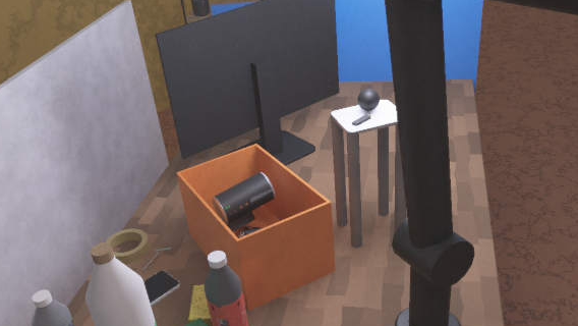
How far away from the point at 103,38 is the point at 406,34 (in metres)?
1.41

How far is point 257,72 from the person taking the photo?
1.46 metres

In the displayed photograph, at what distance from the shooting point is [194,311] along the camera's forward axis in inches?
41.89

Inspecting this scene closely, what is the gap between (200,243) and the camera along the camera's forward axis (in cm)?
126.5

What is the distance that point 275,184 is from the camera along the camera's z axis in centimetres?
129.3

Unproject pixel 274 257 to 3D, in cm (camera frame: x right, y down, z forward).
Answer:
(-2.8, 17.6, 107.6)

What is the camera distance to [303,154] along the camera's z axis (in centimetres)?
158.8

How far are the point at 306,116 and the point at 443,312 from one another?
0.97 m

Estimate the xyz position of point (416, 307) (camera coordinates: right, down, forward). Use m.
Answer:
(0.205, 0.232, 0.942)

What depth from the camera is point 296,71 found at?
5.164 ft

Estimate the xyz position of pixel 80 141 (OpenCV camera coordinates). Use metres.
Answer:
(-0.641, -0.068, 1.735)

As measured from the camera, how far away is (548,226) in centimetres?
243.8

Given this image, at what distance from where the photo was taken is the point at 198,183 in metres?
1.28

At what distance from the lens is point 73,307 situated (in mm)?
1146
